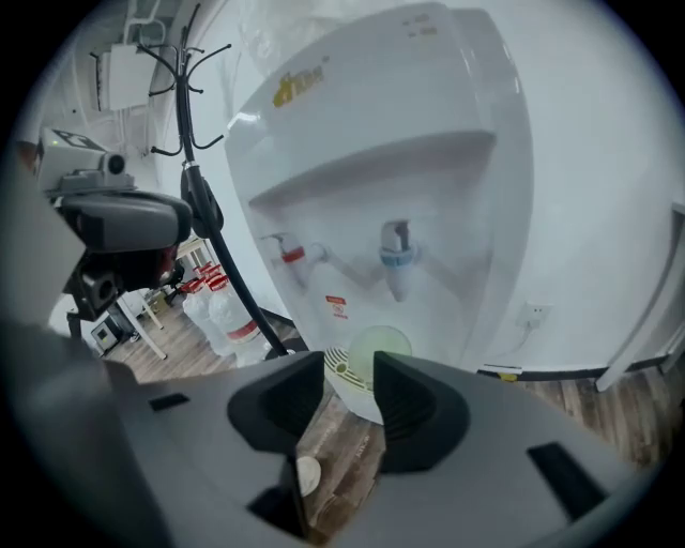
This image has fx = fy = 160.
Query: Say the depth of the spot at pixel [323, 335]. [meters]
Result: 0.297
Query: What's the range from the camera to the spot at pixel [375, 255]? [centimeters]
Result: 17.7
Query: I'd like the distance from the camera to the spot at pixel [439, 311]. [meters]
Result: 0.168
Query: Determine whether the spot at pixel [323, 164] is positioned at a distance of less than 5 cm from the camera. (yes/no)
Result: No.
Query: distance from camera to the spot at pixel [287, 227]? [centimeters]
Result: 21.1
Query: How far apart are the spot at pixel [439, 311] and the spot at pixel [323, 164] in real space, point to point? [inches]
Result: 7.5
